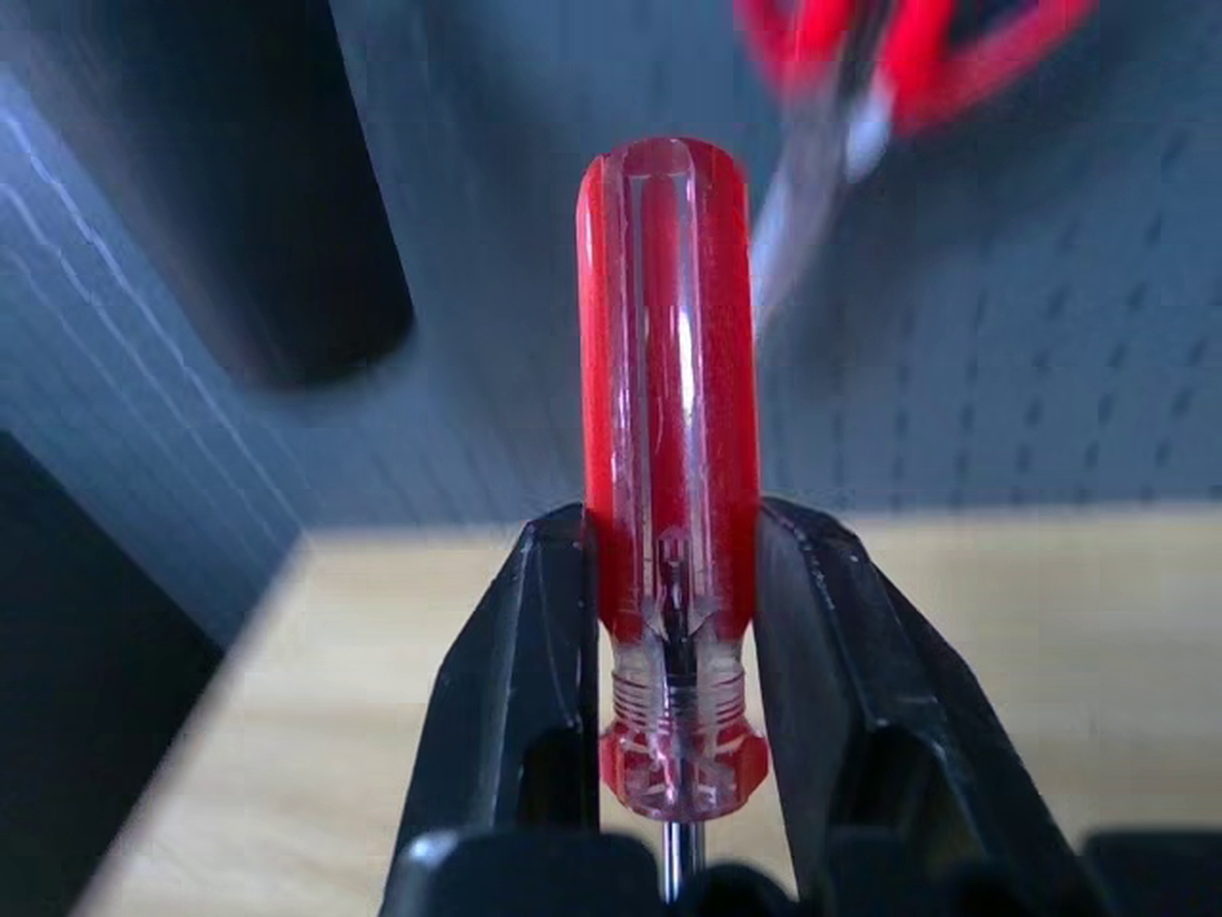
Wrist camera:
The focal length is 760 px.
(1) What does the red-handled screwdriver measure lengthwise? Round it.
Solution: 9 cm
(2) Is the width of the red-handled screwdriver above 1.1 cm?
Solution: yes
(3) If I'm looking through this camera, how far away is the red-handled screwdriver? Round it.
Solution: 10 cm
